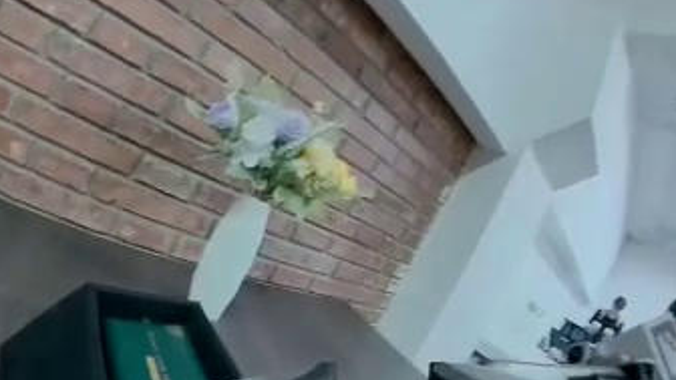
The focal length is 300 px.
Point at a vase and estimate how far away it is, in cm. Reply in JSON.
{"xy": [230, 252], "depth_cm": 42.6}
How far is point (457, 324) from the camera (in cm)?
102.4
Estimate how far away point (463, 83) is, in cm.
69.1
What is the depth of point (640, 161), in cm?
281.2
